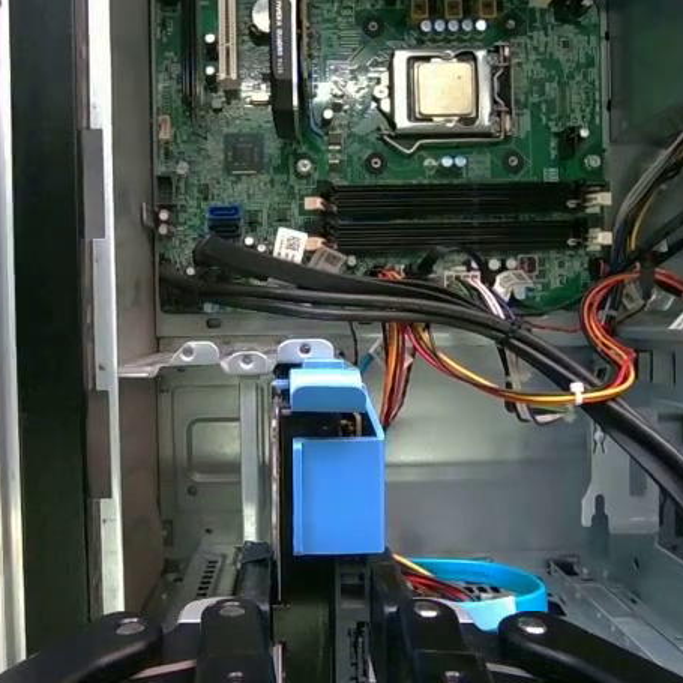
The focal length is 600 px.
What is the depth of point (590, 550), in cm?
33.9
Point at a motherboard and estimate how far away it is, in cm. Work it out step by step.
Position in the image: (364, 116)
Edges: (156, 135), (602, 135)
Apparent size = 602 − 156 = 446 px
Real size ≈ 24.3 cm
Depth = focal length × real size ÷ apparent size = 600 × 24.3 ÷ 446 = 32.7 cm
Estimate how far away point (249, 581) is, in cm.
12.7
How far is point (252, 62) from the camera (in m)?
0.320
